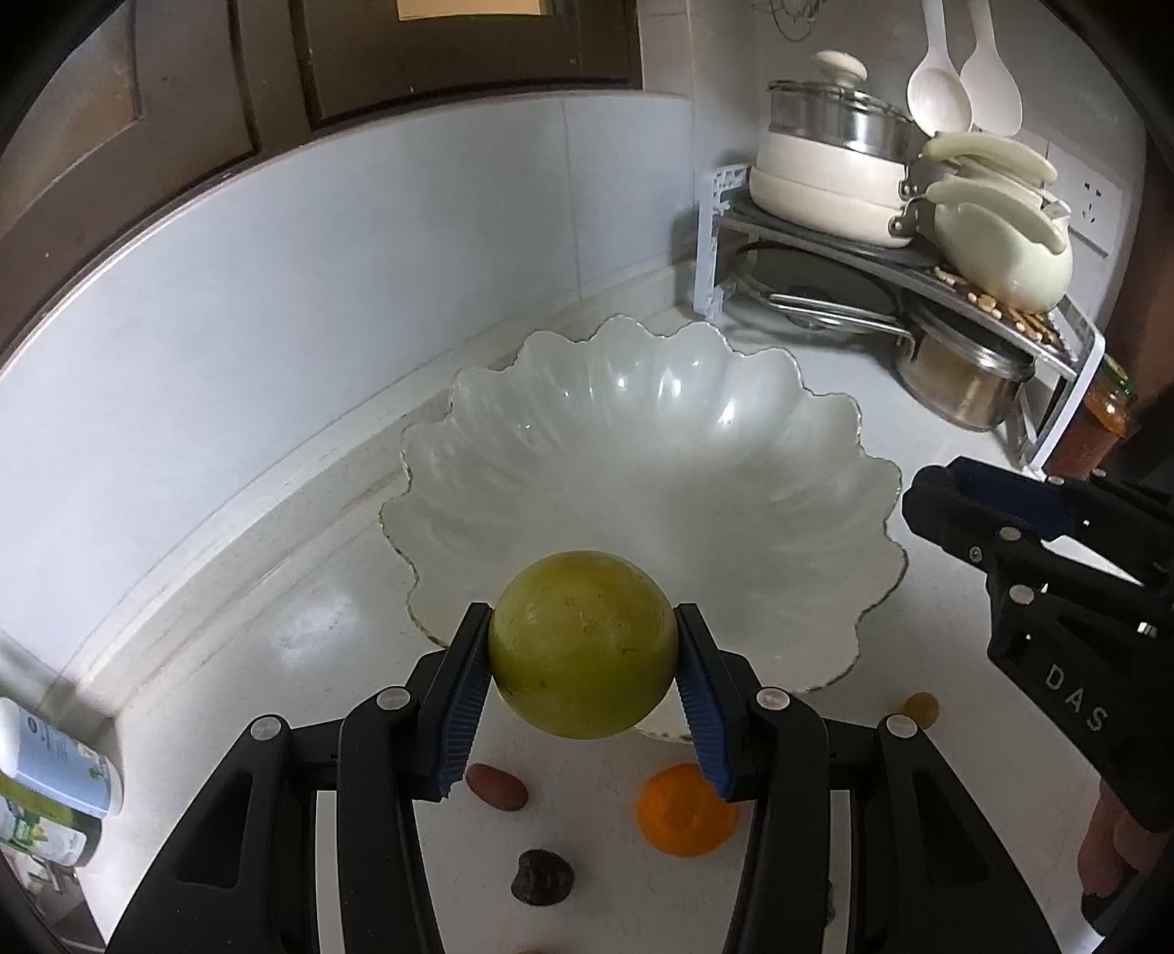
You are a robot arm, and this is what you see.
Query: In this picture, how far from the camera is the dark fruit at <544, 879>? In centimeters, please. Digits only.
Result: 14.0
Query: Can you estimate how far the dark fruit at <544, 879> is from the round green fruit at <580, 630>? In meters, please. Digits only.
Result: 0.145
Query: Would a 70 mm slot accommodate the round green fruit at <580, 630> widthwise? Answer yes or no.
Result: Yes
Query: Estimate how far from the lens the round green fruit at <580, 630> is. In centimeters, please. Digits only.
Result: 8.8
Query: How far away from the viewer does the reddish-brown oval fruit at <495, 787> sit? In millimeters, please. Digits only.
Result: 176
